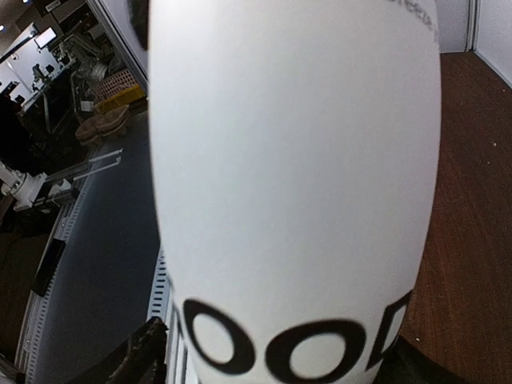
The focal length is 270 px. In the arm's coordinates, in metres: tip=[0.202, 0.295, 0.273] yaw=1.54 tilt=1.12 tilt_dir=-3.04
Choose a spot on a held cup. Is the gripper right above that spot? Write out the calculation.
Held cup: pixel (296, 176)
Going straight down, the gripper lands at: (264, 335)
Error right in the image ≈ 0.026 m
Error up in the image ≈ 0.012 m
Image right, in the arm's axes = (cos(yaw), sin(yaw)) = (cos(1.54), sin(1.54)) = (0.031, 1.000)
Image up, in the arm's axes = (-sin(yaw), cos(yaw)) = (-1.000, 0.031)
Move = error right × image right + error up × image up = 0.026 × (0.031, 1.000) + 0.012 × (-1.000, 0.031) = (-0.011, 0.026) m
New position = tip + move = (0.202, 0.295) + (-0.011, 0.026) = (0.191, 0.321) m
Distance to move = √((-0.011)² + 0.026²) = 0.028 m
Lined up (within 0.02 m)? 0.028 ≥ 0.02, so no
